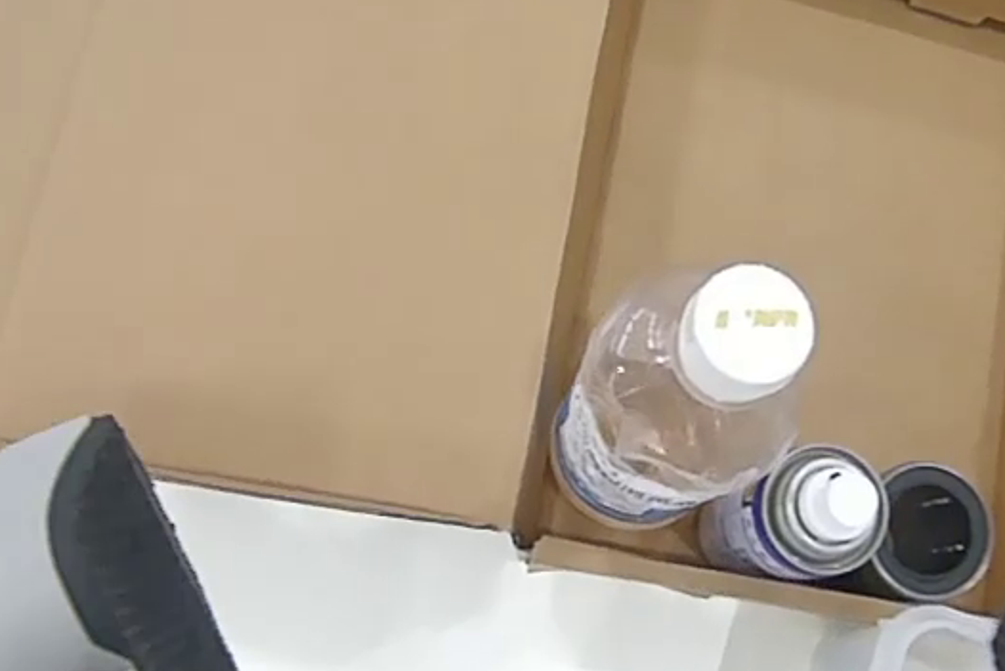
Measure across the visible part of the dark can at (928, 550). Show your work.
Physical span ≈ 5.1 cm
Opposite edges: (916, 603), (948, 469)
Apparent span = √((948 − 916)² + (603 − 469)²) = 138 px
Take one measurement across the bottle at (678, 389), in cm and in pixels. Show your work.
Physical span ≈ 6.5 cm
Opposite edges: (586, 351), (794, 437)
Apparent span = √((794 − 586)² + (437 − 351)²) = 225 px
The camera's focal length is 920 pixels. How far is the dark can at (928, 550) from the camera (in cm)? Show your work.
Depth = focal length × physical span / apparent span = 920 × 5.1 / 138 = 34.0 cm
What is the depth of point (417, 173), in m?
0.341
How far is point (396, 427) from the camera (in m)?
0.320
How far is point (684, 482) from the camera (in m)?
0.269
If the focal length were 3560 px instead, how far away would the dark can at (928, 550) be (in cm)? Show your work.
Depth = focal length × physical span / apparent span = 3560 × 5.1 / 138 = 131.6 cm
